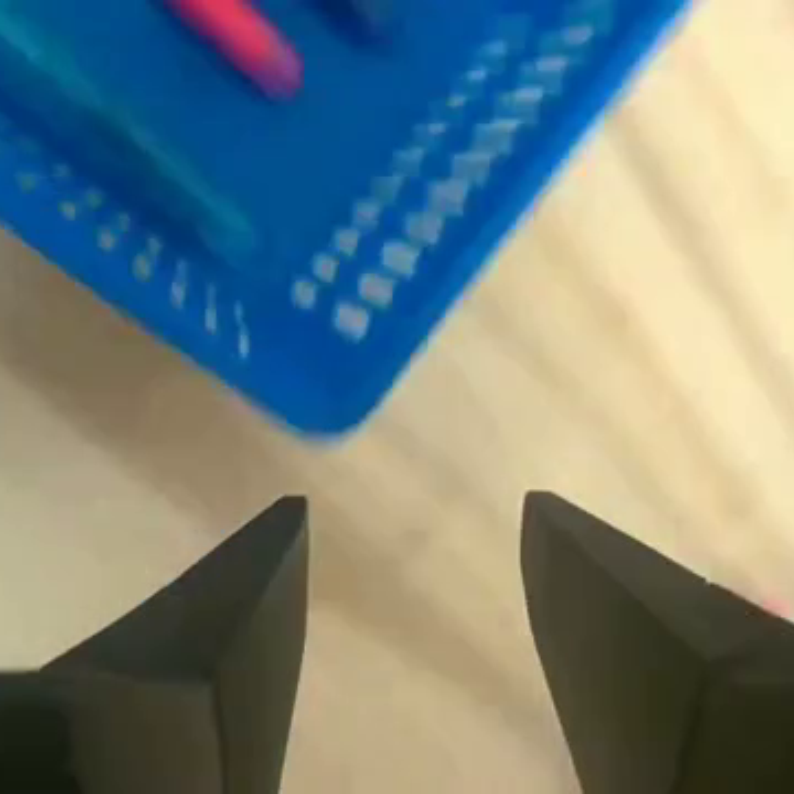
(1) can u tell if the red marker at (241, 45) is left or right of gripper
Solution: left
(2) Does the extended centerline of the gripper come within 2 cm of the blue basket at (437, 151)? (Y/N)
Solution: N
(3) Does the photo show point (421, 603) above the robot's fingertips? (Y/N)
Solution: N
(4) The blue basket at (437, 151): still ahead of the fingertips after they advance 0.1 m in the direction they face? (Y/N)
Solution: N
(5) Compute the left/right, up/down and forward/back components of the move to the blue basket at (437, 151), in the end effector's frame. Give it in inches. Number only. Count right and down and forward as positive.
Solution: 0.3, -2.1, 2.5
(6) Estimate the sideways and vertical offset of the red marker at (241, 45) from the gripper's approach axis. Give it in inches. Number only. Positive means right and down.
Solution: -1.3, -2.9
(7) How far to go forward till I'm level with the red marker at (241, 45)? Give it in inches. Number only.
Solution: 2.6
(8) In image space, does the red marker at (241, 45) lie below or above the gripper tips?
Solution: above
